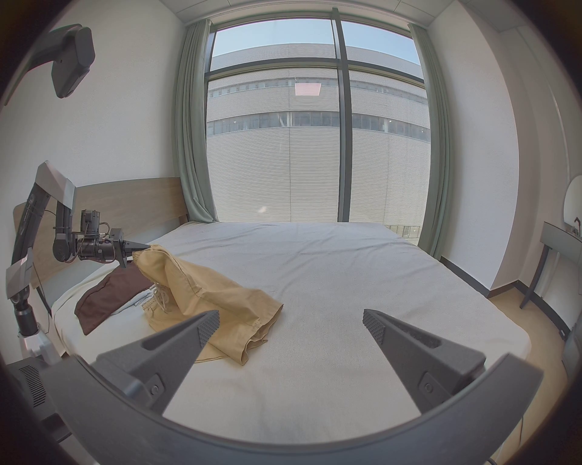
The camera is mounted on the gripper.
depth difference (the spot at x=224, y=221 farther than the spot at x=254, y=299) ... 46.3 inches.
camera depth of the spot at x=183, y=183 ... 50.7 inches.
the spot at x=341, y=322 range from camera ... 15.2 inches.
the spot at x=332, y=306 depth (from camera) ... 17.6 inches.
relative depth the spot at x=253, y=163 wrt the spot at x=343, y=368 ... 46.5 inches.
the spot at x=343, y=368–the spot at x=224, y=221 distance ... 63.0 inches.
